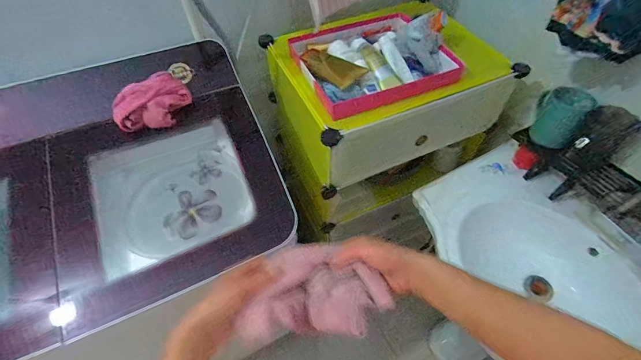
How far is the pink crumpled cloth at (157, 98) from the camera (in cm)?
64.5
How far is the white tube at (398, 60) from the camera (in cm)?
71.4
